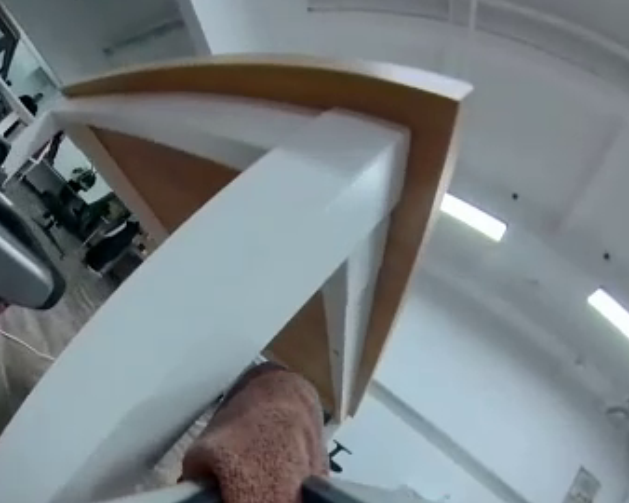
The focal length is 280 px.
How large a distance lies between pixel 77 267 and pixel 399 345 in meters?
4.075

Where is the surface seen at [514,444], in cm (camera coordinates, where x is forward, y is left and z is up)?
(236.6, -237.6, -196.1)

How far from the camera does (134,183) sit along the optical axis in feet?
2.071

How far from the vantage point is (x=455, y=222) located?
3248 millimetres

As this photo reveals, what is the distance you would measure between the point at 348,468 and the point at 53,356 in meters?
2.967

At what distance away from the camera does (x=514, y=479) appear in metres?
2.122

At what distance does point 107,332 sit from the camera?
3.43 inches

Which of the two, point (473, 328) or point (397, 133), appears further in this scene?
point (473, 328)

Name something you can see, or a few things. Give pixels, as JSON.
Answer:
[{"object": "rust-brown cloth", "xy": [257, 444]}]

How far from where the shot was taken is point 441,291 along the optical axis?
11.858ft

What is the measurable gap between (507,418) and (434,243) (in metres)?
2.294

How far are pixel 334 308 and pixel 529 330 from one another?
12.893ft

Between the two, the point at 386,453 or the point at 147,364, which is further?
the point at 386,453

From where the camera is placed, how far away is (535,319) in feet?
9.409

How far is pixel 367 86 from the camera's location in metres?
0.146

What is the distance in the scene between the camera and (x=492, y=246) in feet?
10.024

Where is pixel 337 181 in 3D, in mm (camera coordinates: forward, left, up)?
(125, -10, 30)

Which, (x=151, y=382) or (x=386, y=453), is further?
(x=386, y=453)
